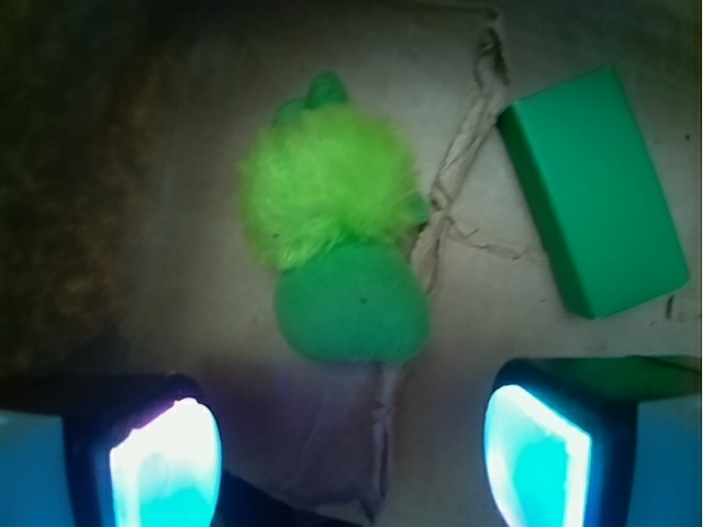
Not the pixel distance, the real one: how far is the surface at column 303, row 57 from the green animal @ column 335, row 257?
About 2.7 in.

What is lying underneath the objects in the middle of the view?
A creased, cardboard-like surface

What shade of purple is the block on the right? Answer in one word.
Green

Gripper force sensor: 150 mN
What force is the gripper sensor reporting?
150 mN

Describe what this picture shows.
A fuzzy green toy and a green block lie on a creased, cardboard-like surface, with two brightly lit gripper fingers at the bottom of the view.

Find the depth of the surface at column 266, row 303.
I'd say 4.5 in.

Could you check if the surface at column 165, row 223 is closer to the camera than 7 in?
yes

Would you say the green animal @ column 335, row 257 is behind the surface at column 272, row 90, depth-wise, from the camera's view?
no

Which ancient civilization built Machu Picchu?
Machu Picchu was built by the Inca civilization.

